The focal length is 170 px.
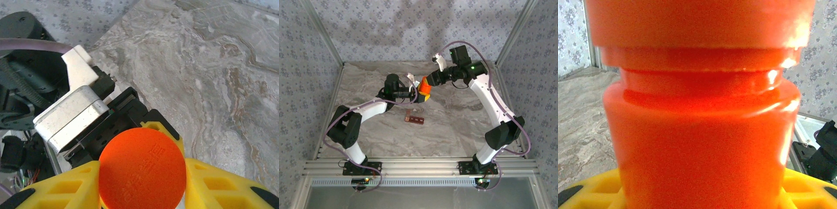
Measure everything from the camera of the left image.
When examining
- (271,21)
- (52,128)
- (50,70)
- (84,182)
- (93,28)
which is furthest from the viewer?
(93,28)

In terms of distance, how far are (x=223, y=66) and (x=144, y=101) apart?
223mm

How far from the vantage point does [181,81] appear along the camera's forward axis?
0.46m

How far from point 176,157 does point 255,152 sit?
325 mm

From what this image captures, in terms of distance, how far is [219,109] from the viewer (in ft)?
1.28

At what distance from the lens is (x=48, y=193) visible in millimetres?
63

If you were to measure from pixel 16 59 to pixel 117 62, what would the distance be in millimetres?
452

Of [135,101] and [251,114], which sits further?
[251,114]

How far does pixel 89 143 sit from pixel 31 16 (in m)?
0.13

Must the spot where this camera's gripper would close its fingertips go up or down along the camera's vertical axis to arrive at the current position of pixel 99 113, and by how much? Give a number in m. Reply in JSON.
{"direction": "up", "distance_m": 0.030}

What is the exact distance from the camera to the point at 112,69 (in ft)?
1.90

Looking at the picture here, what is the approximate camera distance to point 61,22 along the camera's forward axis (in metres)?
0.62

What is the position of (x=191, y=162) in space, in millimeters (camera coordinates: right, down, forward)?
(26, 29, 86)

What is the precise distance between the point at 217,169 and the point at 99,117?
0.07 m

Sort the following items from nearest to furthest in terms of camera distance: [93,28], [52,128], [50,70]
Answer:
[52,128]
[50,70]
[93,28]

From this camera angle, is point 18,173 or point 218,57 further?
point 18,173

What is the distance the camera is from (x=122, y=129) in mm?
176

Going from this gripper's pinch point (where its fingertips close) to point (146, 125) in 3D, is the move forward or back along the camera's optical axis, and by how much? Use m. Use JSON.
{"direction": "forward", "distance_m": 0.069}

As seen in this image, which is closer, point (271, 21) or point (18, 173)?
point (271, 21)

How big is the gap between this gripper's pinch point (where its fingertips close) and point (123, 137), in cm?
2.0

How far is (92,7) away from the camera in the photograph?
0.65 metres

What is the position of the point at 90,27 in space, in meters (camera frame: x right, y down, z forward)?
(-0.205, -0.314, 0.693)

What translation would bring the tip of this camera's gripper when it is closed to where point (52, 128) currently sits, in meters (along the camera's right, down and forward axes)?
(-0.053, -0.021, 0.008)

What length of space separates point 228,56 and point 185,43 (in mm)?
130

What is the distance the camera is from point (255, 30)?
432 mm

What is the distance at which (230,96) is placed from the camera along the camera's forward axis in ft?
1.29

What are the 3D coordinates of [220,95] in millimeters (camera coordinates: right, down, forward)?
(191, -23, 403)
